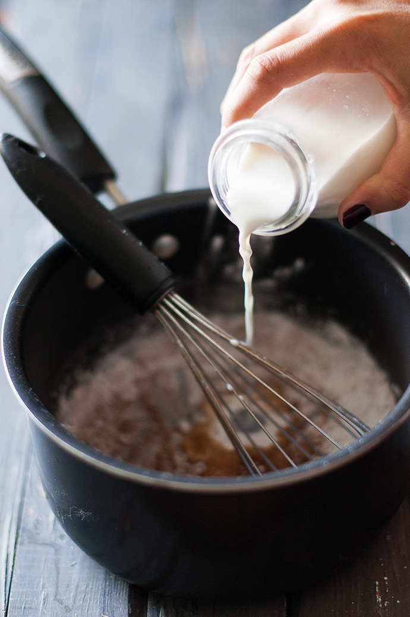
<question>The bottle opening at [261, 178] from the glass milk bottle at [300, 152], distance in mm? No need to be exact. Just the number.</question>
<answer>26</answer>
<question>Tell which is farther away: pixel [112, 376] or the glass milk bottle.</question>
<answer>pixel [112, 376]</answer>
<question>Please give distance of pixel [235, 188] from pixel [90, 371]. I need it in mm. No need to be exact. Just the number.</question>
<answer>140</answer>
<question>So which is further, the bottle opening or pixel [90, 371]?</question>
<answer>pixel [90, 371]</answer>
